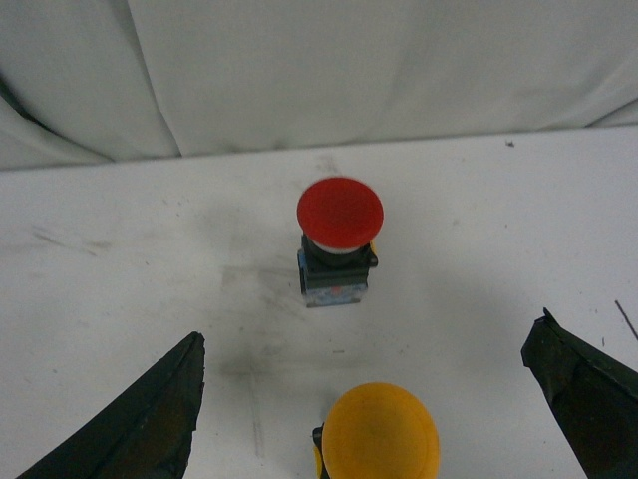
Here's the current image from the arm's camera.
<question>Along the approach vector, what's the offset from the TCP to the red button @ (340, 212)? Answer in cm.</question>
<answer>8.1</answer>
<question>What left-right shift would put the TCP in line with the yellow button @ (380, 433)? Answer in cm.</question>
<answer>right: 1.1</answer>
